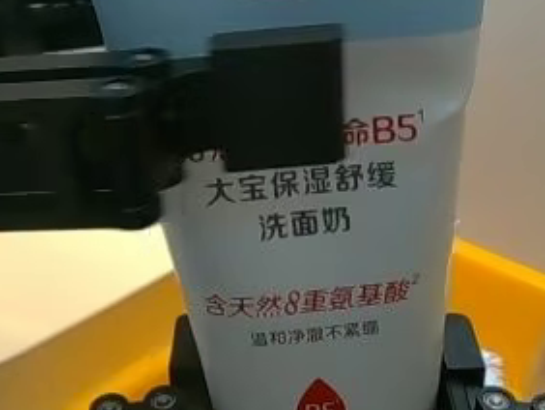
Looking through the camera, the tube near (314, 12) is about 5 inches away.
Looking through the camera, the spot at pixel (356, 267) is about 5 inches away.
Looking through the camera, the spot at pixel (172, 378) is about 6 inches away.
Looking through the camera, the spot at pixel (339, 72) is about 5 inches away.
